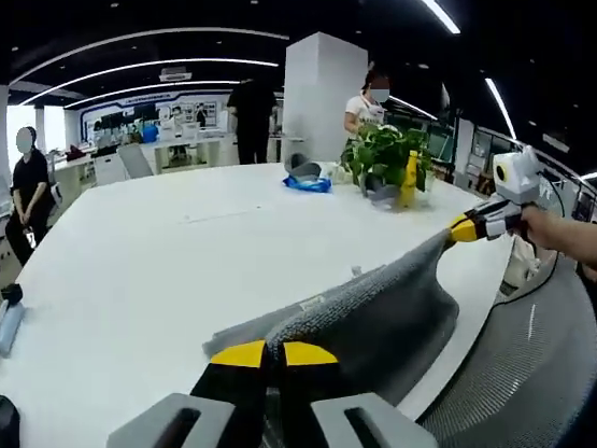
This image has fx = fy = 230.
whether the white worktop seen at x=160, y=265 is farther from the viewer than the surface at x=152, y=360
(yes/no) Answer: yes
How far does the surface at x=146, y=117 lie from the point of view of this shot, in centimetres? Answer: 425.7 cm
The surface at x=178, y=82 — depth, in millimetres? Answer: 4608 mm
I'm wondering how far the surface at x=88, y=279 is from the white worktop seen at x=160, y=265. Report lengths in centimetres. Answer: 15.7 cm
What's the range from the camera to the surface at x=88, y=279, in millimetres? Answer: 273 mm
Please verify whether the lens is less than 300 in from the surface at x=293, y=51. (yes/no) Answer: yes
